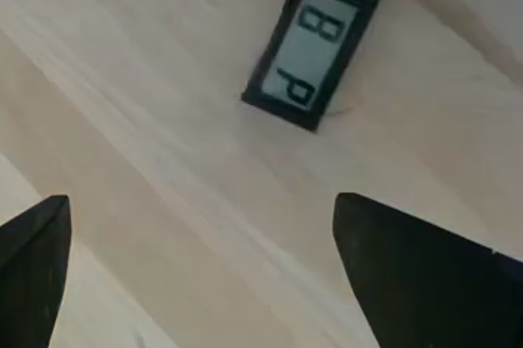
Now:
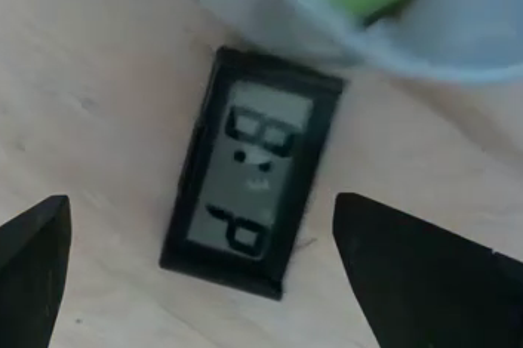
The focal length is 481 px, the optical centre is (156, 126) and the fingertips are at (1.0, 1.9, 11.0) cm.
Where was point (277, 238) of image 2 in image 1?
[319, 96]
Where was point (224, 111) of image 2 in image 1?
[298, 8]
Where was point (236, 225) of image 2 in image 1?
[294, 83]
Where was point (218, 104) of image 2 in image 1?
[295, 3]
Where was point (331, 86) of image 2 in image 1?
out of view
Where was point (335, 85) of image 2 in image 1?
out of view
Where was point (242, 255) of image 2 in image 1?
[295, 104]
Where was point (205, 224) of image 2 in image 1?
[274, 80]
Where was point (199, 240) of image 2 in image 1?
[269, 90]
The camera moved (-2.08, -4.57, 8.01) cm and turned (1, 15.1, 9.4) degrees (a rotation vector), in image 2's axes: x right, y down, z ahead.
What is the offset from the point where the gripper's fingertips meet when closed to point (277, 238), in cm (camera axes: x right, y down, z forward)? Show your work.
In image 1: (319, 96)
Lens distortion: small
Without the rotation = (319, 96) rotated by (-1, -15.1, -9.4) degrees = (181, 91)
Shift in y = 91 - 238 = -147 px
Pixels from centre = 91 - 126 = -35 px
Depth = (focal length * move down - pixels from centre * move ahead) / shift = (481 * (-4.57) - (-35) * 8.01) / (-147) = (-2198.17 - (-280.35)) / (-147) = -1917.82 / (-147) = 13.0 cm
Right of the camera = (x - centre x) * depth / focal length = (277 - 156) * 13.0 / 481 = 3.3 cm
Down from the camera = (y - centre y) * depth / focal length = (238 - 126) * 13.0 / 481 = 3.0 cm
From the fingertips = (right, down, depth) - fingertips = (3.3, 3.0, 13.0) - (1.0, 1.9, 11.0) = (2.3, 1.1, 2.0) cm
Would the fingertips close on that exact spot? no
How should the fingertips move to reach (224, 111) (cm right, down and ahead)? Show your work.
In image 1: (298, 8)
Lens distortion: small
Without the rotation = (298, 8) rotated by (-1, -15.1, -9.4) degrees = (148, 10)
Shift in y = 10 - 111 = -101 px
Pixels from centre = 10 - 126 = -116 px
Depth = (focal length * move down - pixels from centre * move ahead) / shift = (481 * (-4.57) - (-116) * 8.01) / (-101) = (-2198.17 - (-929.16)) / (-101) = -1269.01 / (-101) = 12.6 cm
Right of the camera = (x - centre x) * depth / focal length = (224 - 156) * 12.6 / 481 = 1.8 cm
Down from the camera = (y - centre y) * depth / focal length = (111 - 126) * 12.6 / 481 = -0.4 cm
From the fingertips = (right, down, depth) - fingertips = (1.8, -0.4, 12.6) - (1.0, 1.9, 11.0) = (0.8, -2.3, 1.6) cm
Would the fingertips close on that exact spot? no
